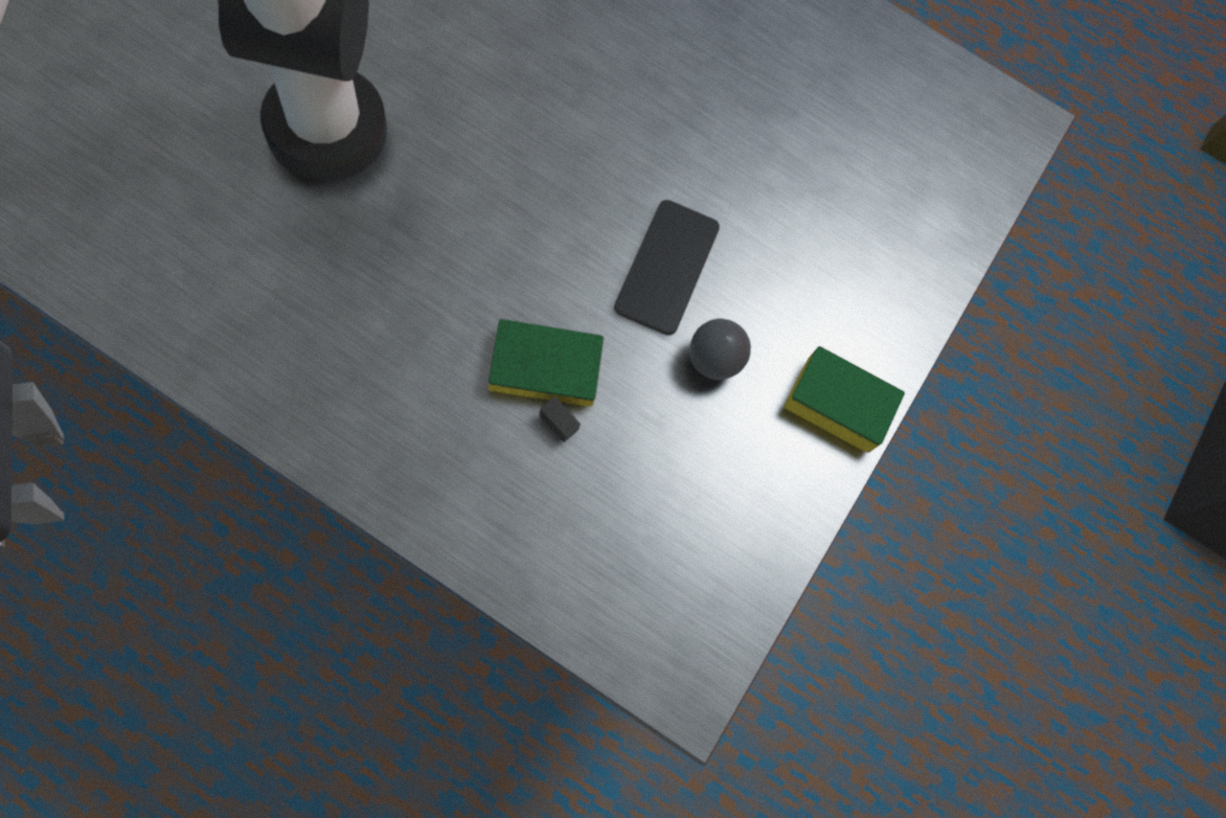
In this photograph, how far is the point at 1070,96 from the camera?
7.613 ft

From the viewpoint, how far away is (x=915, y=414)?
2.028m

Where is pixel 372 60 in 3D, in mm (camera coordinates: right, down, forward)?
(-282, -407, 1173)

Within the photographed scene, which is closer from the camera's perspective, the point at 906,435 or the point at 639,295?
the point at 639,295

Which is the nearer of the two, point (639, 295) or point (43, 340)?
point (639, 295)

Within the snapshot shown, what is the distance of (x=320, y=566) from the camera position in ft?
5.887

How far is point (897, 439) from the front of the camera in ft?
6.585

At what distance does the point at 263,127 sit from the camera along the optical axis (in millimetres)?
1093

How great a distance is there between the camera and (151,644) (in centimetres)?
172.1

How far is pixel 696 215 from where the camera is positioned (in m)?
1.155

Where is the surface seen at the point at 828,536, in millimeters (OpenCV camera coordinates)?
(230, 136, 1066)

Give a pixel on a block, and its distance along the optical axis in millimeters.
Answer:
[559,419], 1043 millimeters

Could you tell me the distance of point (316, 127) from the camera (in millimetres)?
1066

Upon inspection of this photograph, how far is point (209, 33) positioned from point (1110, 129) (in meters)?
1.989

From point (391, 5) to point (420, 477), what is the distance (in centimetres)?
58.2

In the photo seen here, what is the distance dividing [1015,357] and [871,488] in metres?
0.444

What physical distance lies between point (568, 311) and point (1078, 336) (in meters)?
1.457

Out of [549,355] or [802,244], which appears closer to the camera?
[549,355]
